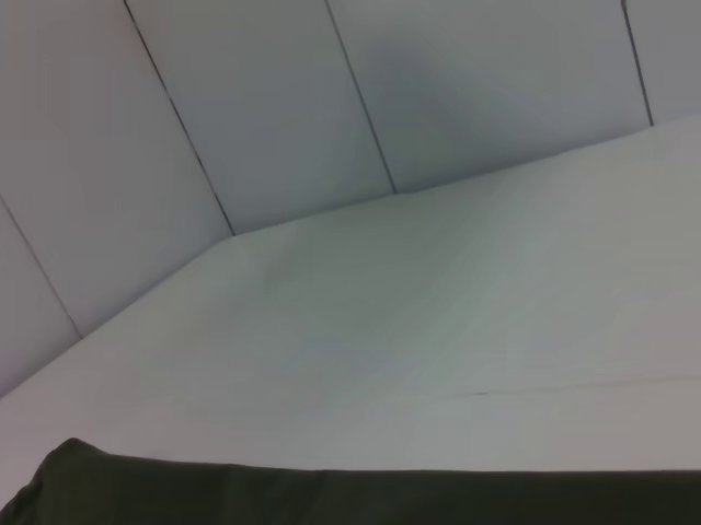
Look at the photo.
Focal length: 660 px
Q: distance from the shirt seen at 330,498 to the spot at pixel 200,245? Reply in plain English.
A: In the real scene, the shirt seen at 330,498 and the spot at pixel 200,245 are separated by 877 millimeters, point to point.
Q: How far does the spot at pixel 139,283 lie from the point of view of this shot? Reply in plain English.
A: The photo places the spot at pixel 139,283 at a depth of 1117 millimeters.
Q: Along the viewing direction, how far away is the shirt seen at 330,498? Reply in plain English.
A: Seen from the camera, the shirt seen at 330,498 lies at a depth of 418 millimeters.
